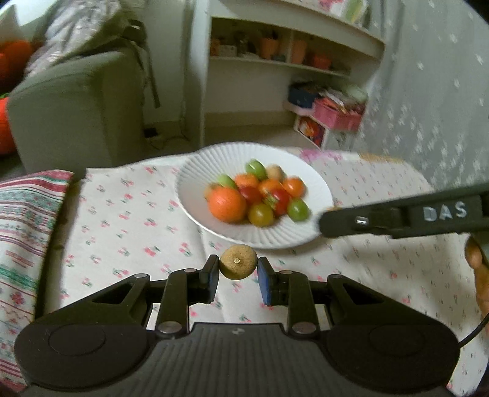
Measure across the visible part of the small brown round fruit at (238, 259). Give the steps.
True size ≈ 2.4 cm
Endpoints: (238, 244), (238, 280)
Size in the image = 280 - 244 = 36 px
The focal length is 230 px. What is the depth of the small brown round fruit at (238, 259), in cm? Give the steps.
Distance from the camera = focal length · true size / size in the image = 230 · 2.4 / 36 = 15.3 cm
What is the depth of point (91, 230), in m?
0.260
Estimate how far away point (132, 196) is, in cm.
31.6
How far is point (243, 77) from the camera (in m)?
1.134
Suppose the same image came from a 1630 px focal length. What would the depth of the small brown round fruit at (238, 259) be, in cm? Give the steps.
Distance from the camera = focal length · true size / size in the image = 1630 · 2.4 / 36 = 108.7 cm
